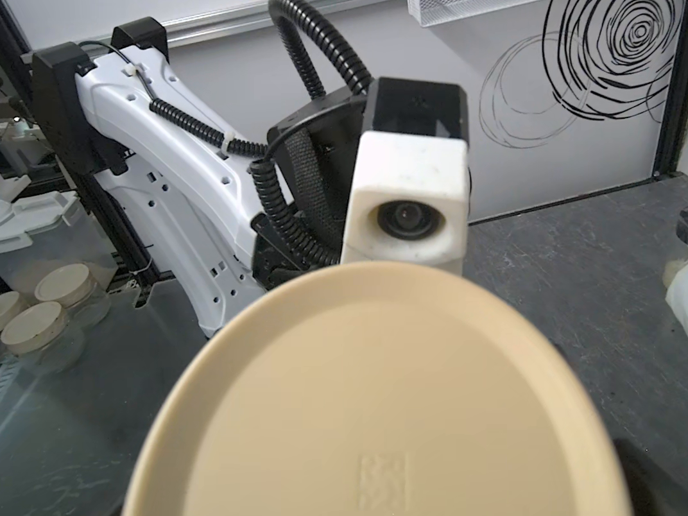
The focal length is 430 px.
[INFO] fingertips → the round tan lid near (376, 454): 1.1 in
